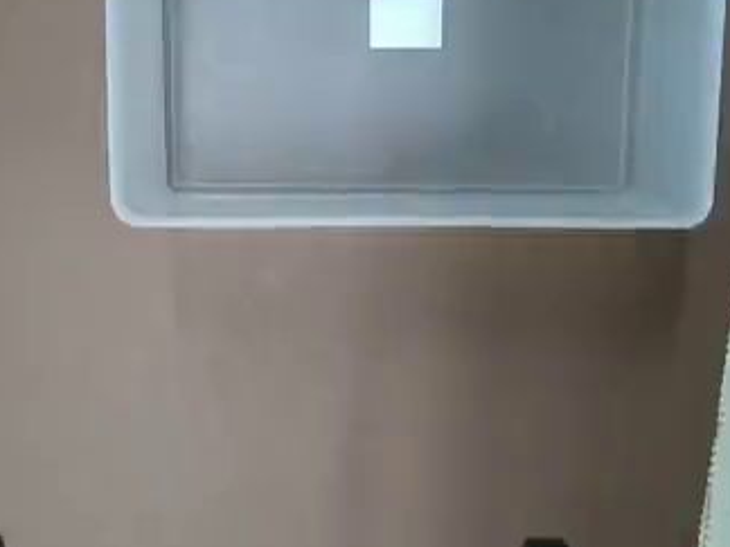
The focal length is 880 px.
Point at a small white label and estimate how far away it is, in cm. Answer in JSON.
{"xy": [406, 19], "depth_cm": 55.5}
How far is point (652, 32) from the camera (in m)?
0.539
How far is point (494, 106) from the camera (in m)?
0.562
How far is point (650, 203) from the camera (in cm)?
51.2
